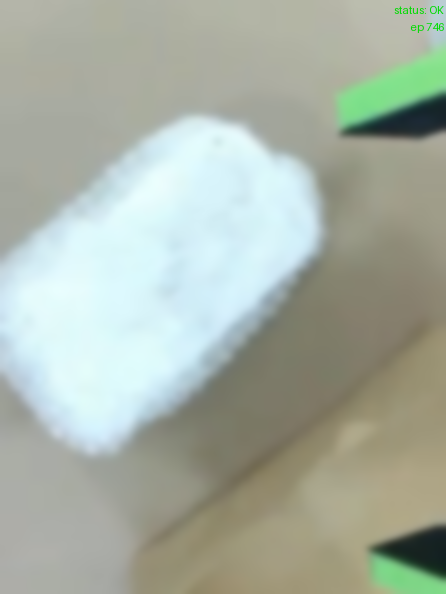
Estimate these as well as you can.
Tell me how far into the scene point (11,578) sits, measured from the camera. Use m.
0.347 m.
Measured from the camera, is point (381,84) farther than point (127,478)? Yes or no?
No.
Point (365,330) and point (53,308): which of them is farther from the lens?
Point (365,330), by depth.
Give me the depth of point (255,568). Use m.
Point (255,568) sits about 0.358 m away.
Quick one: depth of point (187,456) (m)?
Roughly 0.358 m from the viewpoint.
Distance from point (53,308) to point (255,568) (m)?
approx 0.178 m
